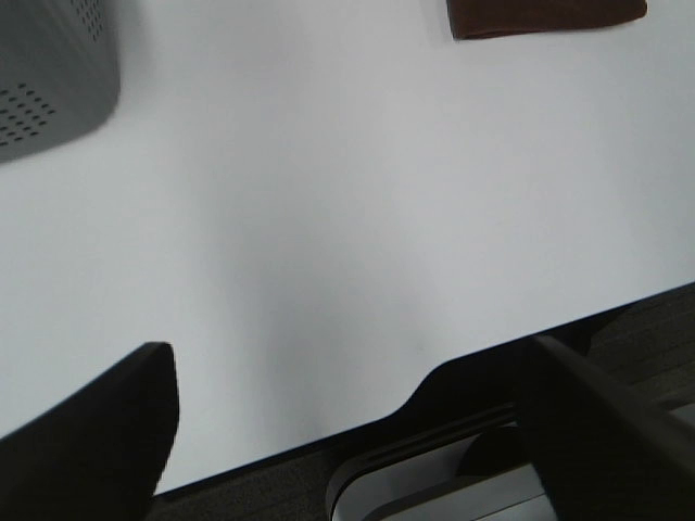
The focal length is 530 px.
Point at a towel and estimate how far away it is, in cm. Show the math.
Pixel: (543, 16)
Edge pixels: (450, 20), (635, 20)
Size in pixels = 635 − 450 = 185 px
Physical size ≈ 17.1 cm
Distance = focal length × physical size / size in pixels = 530 × 17.1 / 185 = 49.0 cm
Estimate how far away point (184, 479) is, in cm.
38.2
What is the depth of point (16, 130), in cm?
35.9
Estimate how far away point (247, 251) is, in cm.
41.6
